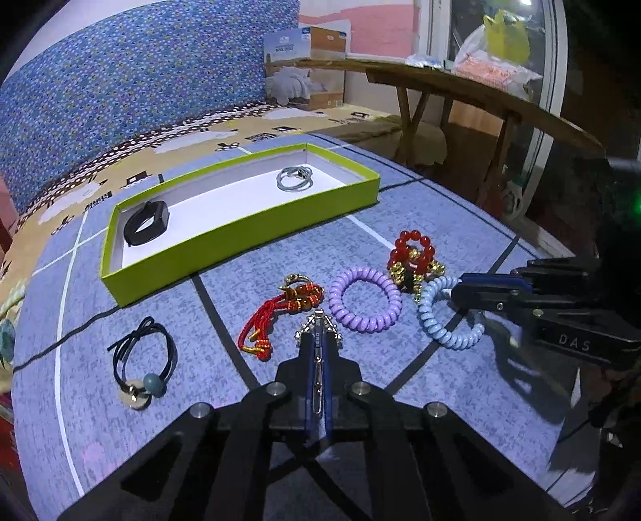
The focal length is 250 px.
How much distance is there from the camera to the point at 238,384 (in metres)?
0.123

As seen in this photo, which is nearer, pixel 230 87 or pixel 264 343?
pixel 264 343

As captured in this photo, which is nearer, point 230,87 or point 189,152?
point 189,152

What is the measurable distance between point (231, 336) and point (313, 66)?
0.682 metres

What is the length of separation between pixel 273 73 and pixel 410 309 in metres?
1.553

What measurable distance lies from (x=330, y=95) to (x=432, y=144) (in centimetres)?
65.7

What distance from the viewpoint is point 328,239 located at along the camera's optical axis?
21.4cm

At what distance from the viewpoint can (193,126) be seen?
956 millimetres

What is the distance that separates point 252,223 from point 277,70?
143.7cm

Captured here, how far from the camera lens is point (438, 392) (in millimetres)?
118

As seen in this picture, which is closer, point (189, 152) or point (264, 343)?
point (264, 343)

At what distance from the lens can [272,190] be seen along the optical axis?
0.277 meters

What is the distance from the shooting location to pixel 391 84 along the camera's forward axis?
48.1cm

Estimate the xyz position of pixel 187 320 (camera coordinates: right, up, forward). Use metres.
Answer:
(-0.089, -0.031, 0.151)

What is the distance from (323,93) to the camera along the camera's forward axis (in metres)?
1.098

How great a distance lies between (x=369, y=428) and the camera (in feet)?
0.184

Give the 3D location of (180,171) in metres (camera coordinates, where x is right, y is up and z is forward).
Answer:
(-0.227, 0.173, 0.339)

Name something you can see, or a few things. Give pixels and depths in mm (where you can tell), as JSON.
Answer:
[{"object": "green tray", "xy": [248, 233], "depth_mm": 189}, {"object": "blue mat", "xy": [441, 209], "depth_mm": 265}, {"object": "grey ring", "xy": [295, 178]}, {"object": "black band", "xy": [146, 223]}]
